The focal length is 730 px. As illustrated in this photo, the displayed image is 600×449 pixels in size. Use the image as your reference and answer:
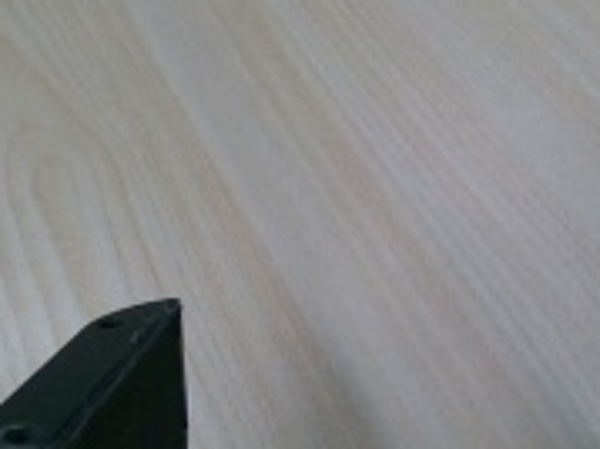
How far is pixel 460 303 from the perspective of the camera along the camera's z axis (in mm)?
140

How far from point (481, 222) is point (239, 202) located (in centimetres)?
5.3

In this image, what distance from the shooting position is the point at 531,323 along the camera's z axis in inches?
5.30

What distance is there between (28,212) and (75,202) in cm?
1.1

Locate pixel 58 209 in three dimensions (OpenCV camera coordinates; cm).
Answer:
(-5.4, -0.3, 17.3)

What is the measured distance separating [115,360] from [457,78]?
11.7 centimetres

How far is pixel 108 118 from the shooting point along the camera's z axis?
0.606ft

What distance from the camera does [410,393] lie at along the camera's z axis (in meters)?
0.13

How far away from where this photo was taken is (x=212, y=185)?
16.7 centimetres

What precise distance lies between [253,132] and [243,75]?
0.061 ft

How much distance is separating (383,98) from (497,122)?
0.089 ft

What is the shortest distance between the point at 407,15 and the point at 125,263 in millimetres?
91

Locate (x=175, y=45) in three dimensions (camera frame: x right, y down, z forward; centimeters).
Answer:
(-3.1, -4.5, 19.4)

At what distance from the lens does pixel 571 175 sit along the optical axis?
150 millimetres

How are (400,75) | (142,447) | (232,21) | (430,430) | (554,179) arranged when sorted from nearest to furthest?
(142,447)
(430,430)
(554,179)
(400,75)
(232,21)

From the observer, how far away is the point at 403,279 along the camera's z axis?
145 millimetres

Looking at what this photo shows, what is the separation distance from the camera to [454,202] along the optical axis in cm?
15.3

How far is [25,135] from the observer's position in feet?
0.61

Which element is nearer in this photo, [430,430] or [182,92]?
[430,430]

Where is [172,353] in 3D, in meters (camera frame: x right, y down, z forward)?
(-0.016, 0.016, 0.091)

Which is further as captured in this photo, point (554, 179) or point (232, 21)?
point (232, 21)

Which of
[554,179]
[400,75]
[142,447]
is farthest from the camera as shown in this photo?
[400,75]

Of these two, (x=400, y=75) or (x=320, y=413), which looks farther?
(x=400, y=75)
